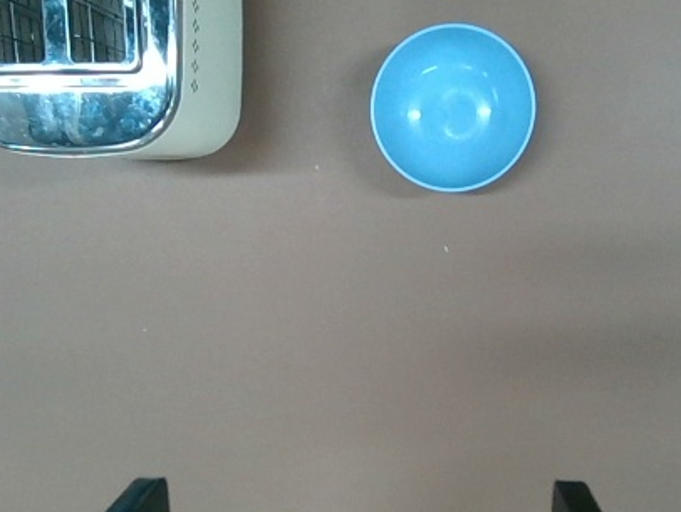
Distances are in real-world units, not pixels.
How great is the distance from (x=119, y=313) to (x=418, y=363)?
287 mm

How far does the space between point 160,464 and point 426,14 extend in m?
0.49

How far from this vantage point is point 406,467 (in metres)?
0.62

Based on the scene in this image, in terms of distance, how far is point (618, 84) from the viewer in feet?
1.84

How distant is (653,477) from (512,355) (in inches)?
7.35

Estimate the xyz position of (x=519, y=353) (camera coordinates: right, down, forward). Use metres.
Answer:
(0.169, 0.092, 0.599)

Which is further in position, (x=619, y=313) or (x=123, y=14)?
(x=619, y=313)

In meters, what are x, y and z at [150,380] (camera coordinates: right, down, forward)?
(-0.182, 0.120, 0.640)

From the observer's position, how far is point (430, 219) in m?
0.59

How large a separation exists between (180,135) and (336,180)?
0.17 metres

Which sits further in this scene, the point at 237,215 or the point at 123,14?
the point at 237,215

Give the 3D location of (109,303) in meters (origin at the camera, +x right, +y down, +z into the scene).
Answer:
(-0.217, 0.045, 0.635)

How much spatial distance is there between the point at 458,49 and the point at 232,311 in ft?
1.02

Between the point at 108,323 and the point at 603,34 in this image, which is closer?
the point at 603,34

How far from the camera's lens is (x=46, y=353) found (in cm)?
64.8

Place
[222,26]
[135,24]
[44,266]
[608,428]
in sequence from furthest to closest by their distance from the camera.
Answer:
[44,266] > [608,428] > [222,26] > [135,24]

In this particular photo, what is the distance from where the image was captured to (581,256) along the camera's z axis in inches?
22.94

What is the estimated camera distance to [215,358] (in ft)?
2.07

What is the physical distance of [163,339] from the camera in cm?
63.4

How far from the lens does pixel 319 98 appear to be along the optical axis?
1.948ft

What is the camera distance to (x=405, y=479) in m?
0.62

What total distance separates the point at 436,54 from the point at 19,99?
12.36 inches

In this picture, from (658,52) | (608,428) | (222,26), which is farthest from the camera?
(608,428)
